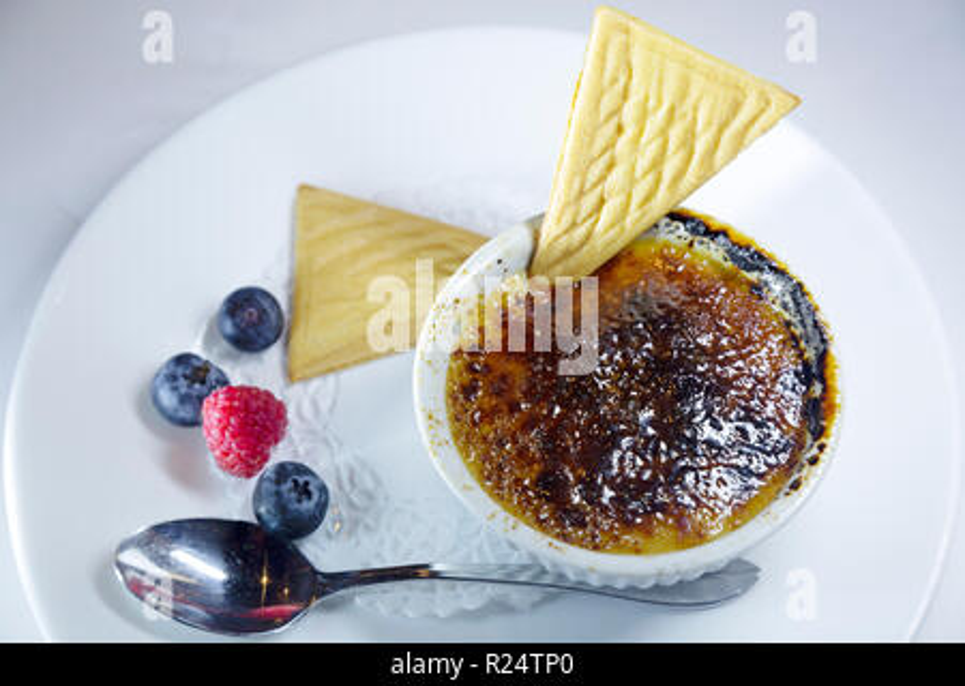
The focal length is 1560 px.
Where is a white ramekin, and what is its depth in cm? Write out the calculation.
Position in the image: (517, 530)
Endpoints: (419, 337), (723, 564)
Apparent size = √((723 - 419)² + (564 - 337)²) = 379 px
Physical size ≈ 8.1 cm
Distance from the camera = focal length · physical size / apparent size = 1560 · 8.1 / 379 = 33.3 cm
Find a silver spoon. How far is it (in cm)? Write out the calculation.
Position in the image: (288, 584)
Endpoints: (114, 564), (751, 584)
Apparent size = √((751 - 114)² + (584 - 564)²) = 637 px
Physical size ≈ 13.6 cm
Distance from the camera = focal length · physical size / apparent size = 1560 · 13.6 / 637 = 33.3 cm
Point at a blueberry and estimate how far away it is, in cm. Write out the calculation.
Position in the image: (185, 389)
Endpoints: (164, 416), (206, 361)
Apparent size = √((206 - 164)² + (416 - 361)²) = 69 px
Physical size ≈ 1.6 cm
Distance from the camera = focal length · physical size / apparent size = 1560 · 1.6 / 69 = 36.2 cm
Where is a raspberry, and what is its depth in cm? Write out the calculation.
Position in the image: (243, 427)
Endpoints: (241, 474), (245, 386)
Apparent size = √((245 - 241)² + (474 - 386)²) = 88 px
Physical size ≈ 1.9 cm
Distance from the camera = focal length · physical size / apparent size = 1560 · 1.9 / 88 = 33.7 cm
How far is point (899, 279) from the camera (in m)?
0.370
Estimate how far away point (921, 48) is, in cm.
43.7
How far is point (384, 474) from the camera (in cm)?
35.2
